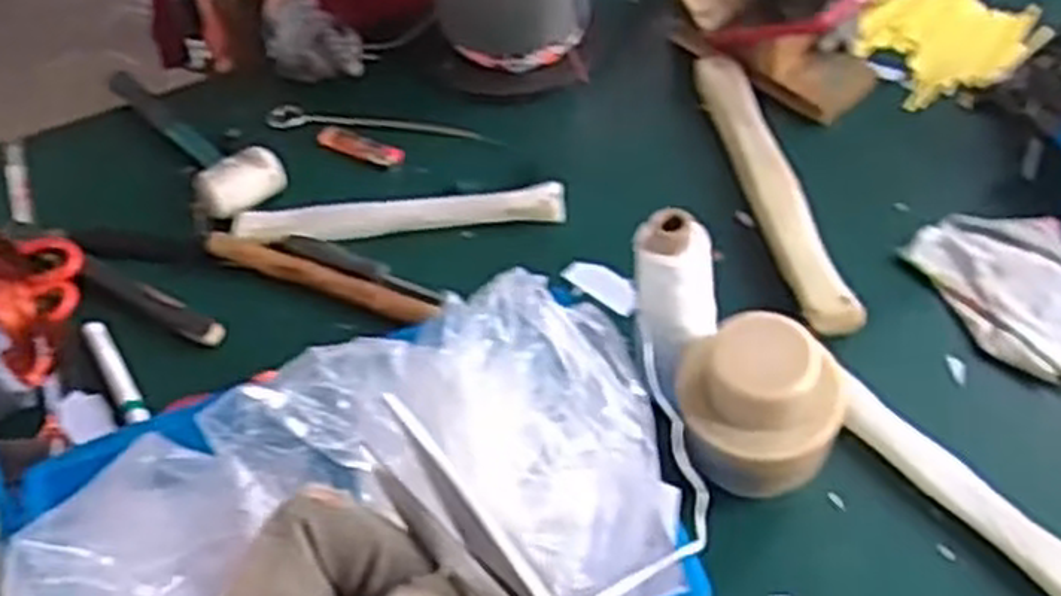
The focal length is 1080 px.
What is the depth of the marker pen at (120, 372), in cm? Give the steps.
Edge pixels: (88, 320), (140, 422)
Real size parallel to the image plane ≈ 9.6 cm
Size in the image = √((140 − 88)² + (422 − 320)²) = 114 px
Distance from the camera = focal length × real size ÷ size in the image = 1080 × 9.6 ÷ 114 = 90.9 cm
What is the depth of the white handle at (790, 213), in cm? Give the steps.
Edge pixels: (703, 56), (845, 335)
Real size parallel to the image plane ≈ 28.2 cm
Size in the image = √((845 − 703)² + (335 − 56)²) = 313 px
Distance from the camera = focal length × real size ÷ size in the image = 1080 × 28.2 ÷ 313 = 97.3 cm
